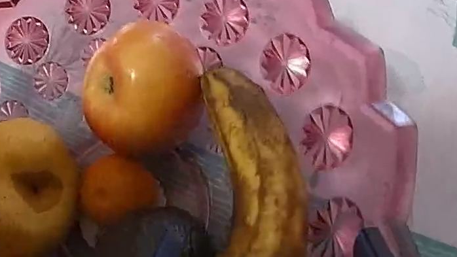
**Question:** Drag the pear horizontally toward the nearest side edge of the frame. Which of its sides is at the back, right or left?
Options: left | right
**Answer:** right

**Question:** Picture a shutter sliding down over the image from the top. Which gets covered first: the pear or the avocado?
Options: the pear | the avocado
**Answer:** the pear

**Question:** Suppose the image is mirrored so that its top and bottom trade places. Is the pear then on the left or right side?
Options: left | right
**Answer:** left

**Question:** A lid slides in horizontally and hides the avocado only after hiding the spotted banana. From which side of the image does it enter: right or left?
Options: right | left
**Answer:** right

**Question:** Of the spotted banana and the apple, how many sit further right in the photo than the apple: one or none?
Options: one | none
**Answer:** one

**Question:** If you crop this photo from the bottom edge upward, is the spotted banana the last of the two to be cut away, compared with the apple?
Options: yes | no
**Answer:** no

